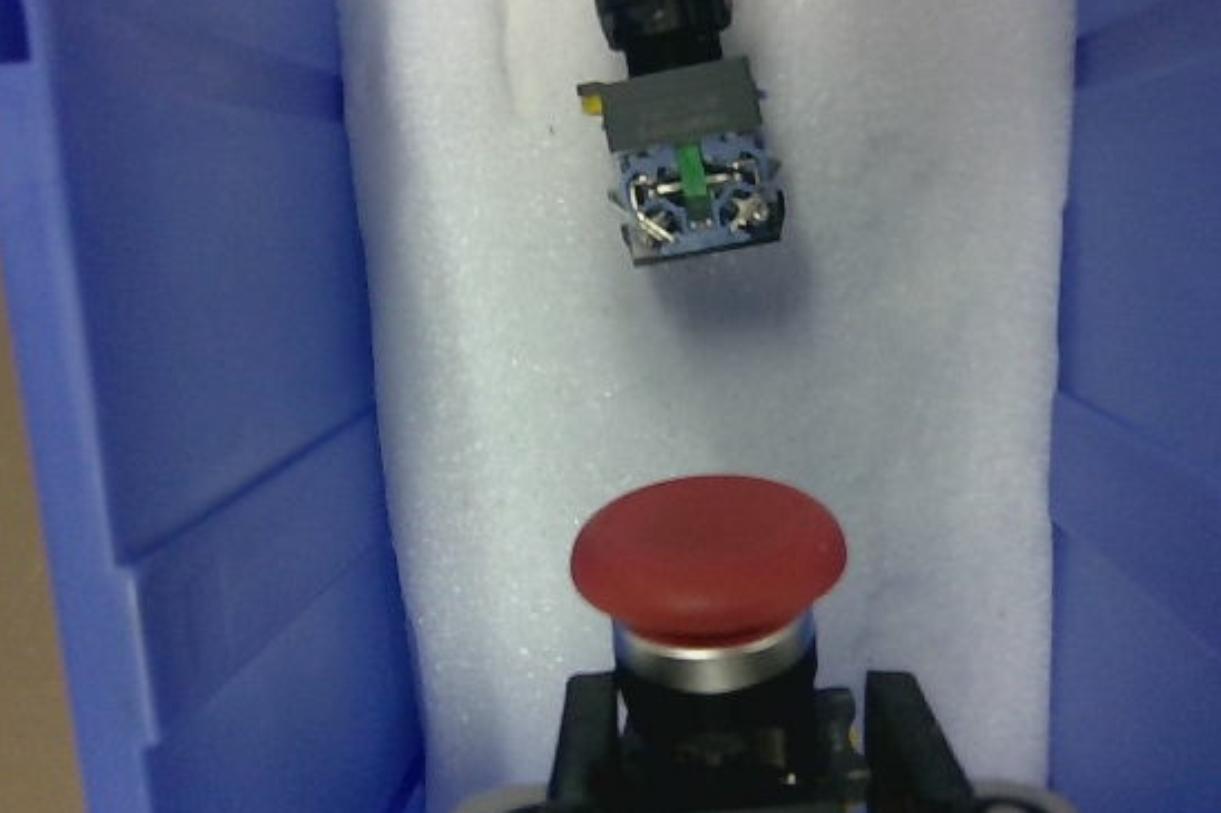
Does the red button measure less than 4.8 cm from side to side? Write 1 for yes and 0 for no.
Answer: 1
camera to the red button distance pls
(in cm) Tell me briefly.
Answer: Roughly 13.5 cm from the viewpoint.
